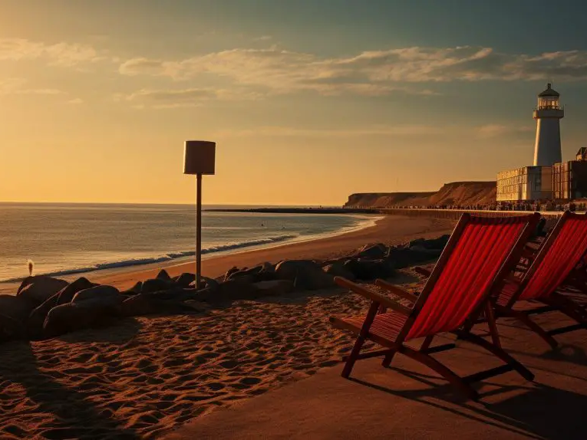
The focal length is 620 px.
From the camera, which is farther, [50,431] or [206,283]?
[206,283]

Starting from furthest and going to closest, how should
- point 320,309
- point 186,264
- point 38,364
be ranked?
point 186,264 → point 320,309 → point 38,364

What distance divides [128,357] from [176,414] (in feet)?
5.55

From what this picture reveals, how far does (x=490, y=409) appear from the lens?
10.7 ft

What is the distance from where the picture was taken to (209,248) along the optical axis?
2519cm

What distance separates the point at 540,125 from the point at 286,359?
67.8m

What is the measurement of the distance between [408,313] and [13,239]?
36664mm

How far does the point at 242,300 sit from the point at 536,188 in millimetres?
69560

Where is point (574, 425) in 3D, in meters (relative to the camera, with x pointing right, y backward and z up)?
(1.37, -2.99, -1.00)

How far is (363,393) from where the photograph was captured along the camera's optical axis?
3.64 metres

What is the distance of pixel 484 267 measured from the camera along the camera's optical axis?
3610mm

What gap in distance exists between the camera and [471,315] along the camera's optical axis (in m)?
3.81

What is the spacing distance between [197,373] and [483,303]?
2073mm

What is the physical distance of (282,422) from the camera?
319 cm

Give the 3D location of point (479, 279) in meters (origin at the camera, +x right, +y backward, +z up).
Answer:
(1.10, -3.63, -0.35)

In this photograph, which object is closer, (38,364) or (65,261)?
(38,364)

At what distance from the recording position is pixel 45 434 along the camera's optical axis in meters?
3.32

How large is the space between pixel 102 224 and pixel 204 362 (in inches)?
2364

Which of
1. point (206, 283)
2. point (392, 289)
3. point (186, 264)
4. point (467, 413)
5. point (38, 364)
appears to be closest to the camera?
point (467, 413)

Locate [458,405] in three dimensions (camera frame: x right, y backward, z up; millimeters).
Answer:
(899, -3368, -1010)

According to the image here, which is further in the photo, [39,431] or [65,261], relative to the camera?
[65,261]

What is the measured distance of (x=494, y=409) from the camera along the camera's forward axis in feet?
10.7

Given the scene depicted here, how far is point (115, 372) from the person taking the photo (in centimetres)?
461
